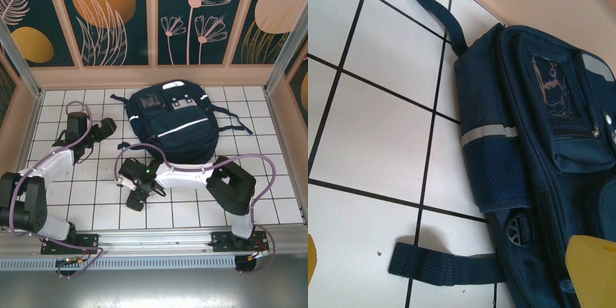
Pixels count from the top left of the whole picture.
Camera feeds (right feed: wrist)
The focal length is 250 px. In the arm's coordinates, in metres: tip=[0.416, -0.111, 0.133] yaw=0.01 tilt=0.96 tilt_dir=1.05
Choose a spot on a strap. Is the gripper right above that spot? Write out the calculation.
Strap: pixel (444, 263)
Where the gripper would land: (344, 243)
Offset right in the image ≈ 0.083 m
Offset up in the image ≈ -0.016 m
Image right, in the arm's axes = (cos(yaw), sin(yaw)) = (cos(0.01), sin(0.01)) = (1.000, 0.010)
Image up, in the arm's axes = (-sin(yaw), cos(yaw)) = (-0.010, 1.000)
Move = offset right × image right + offset up × image up = 0.083 × (1.000, 0.010) + (-0.016) × (-0.010, 1.000) = (0.083, -0.015) m
Target = tip + move = (0.416, -0.111) + (0.083, -0.015) = (0.499, -0.126) m
Length of the move = √(0.083² + (-0.015)²) = 0.084 m
Lined up (within 0.02 m)? 0.084 ≥ 0.02, so no
